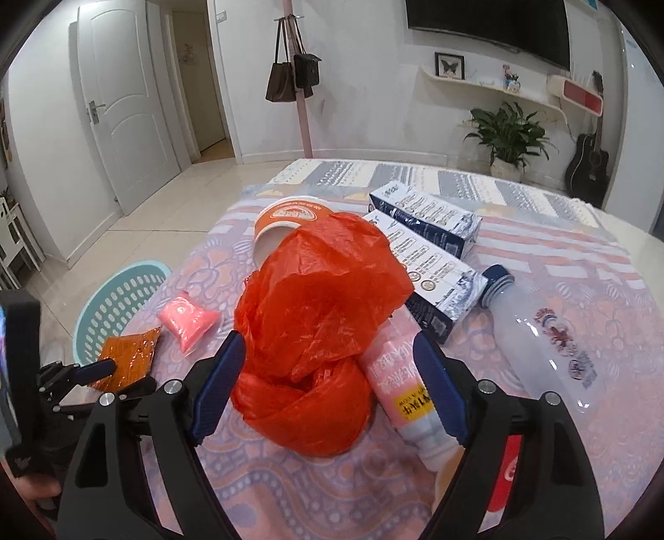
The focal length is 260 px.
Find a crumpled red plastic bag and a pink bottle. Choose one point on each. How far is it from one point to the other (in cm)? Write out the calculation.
Crumpled red plastic bag: pixel (316, 328), depth ~ 11.9 cm
Pink bottle: pixel (409, 395), depth ~ 12.5 cm
Offset in the image plane ~ 6.5 cm
Depth offset = 12.5 - 11.9 = 0.6 cm
Straight-line distance = sqrt(offset in the image plane**2 + depth offset**2) = sqrt(6.5**2 + 0.6**2) = 6.5 cm
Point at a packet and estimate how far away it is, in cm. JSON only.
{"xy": [129, 351], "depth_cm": 18.1}
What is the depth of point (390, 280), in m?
0.114
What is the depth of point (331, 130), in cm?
153.7
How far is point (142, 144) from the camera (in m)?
1.518
